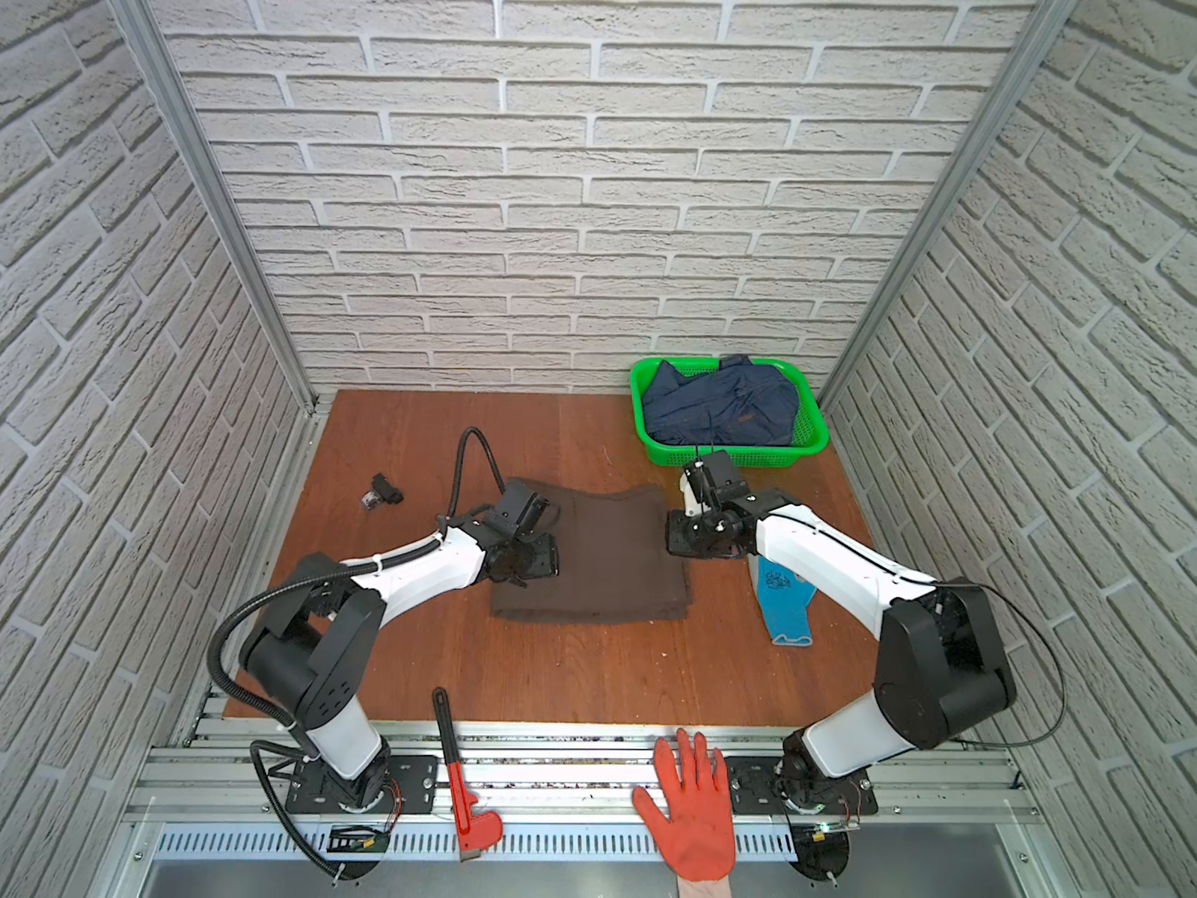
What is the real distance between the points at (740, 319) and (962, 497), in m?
0.510
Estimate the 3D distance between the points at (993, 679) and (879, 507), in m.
0.691
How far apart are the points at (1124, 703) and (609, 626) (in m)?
0.631
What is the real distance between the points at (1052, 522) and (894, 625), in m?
0.458
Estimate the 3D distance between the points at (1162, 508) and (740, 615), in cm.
51.9
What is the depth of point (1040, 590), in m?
0.733
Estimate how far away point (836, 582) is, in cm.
54.5
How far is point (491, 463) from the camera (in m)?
0.882
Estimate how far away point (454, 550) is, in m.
0.609
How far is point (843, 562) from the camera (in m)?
0.537
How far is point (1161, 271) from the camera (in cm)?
59.0
